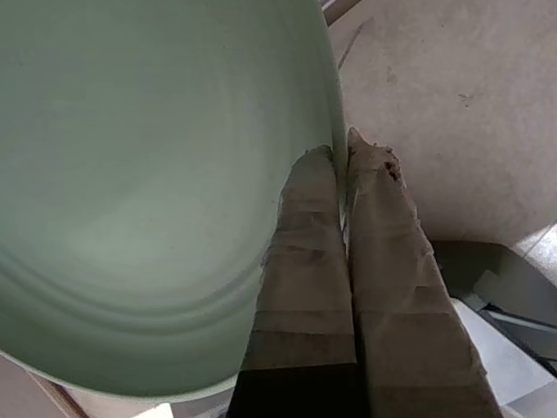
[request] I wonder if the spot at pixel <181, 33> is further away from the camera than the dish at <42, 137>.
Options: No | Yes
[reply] No
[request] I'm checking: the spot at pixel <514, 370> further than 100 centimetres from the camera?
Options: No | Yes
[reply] No
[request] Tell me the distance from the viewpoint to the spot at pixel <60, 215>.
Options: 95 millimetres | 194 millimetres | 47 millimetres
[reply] 194 millimetres
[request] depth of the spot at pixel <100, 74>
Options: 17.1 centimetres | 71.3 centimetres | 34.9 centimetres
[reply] 17.1 centimetres
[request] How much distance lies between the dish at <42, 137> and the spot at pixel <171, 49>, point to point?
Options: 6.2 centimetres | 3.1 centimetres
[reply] 6.2 centimetres
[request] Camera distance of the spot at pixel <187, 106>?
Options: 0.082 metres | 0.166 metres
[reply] 0.166 metres
